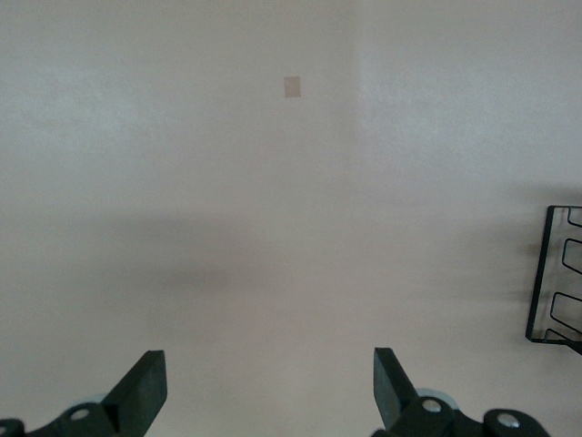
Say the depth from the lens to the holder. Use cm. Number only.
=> 56.2
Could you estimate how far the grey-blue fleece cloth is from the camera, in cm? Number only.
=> Not in this picture.
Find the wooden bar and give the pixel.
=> Not in view.
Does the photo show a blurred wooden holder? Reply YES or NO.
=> NO.
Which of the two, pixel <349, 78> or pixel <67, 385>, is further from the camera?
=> pixel <67, 385>
